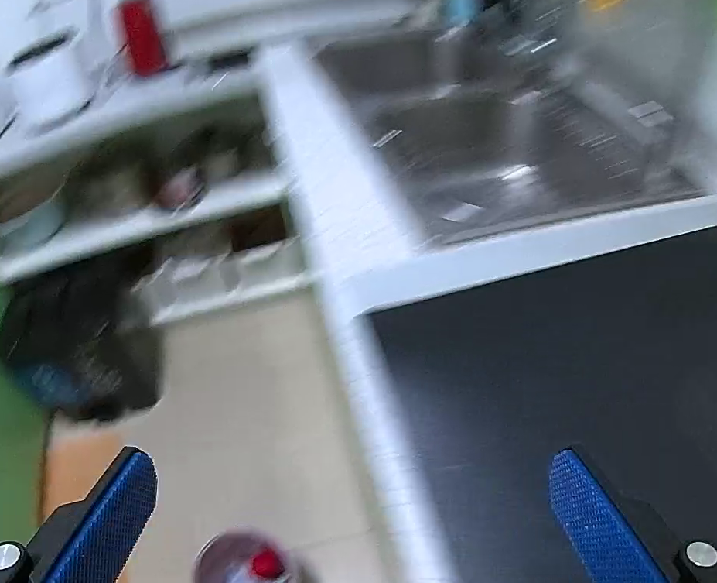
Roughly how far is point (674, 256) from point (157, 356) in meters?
1.38

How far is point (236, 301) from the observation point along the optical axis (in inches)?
57.94

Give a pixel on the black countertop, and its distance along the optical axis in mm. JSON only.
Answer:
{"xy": [659, 400], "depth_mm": 295}

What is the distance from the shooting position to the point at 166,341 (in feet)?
4.85

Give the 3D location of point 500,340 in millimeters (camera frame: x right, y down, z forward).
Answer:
(107, 36, 347)

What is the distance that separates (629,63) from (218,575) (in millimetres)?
1238

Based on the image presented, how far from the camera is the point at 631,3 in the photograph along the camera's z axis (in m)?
0.55

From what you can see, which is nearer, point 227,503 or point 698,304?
point 698,304

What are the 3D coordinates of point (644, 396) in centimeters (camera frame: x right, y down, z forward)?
(21.1, 7.4, 29.9)

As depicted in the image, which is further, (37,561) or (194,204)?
(194,204)

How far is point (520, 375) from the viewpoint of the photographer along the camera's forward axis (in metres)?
0.32

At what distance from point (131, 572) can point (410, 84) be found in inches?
53.55

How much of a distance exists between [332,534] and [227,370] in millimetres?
596

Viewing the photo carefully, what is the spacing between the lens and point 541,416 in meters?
0.30

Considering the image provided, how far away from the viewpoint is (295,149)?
1.904 ft

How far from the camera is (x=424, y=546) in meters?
0.25

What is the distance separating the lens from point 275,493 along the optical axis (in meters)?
1.09

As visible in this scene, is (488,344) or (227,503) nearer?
(488,344)
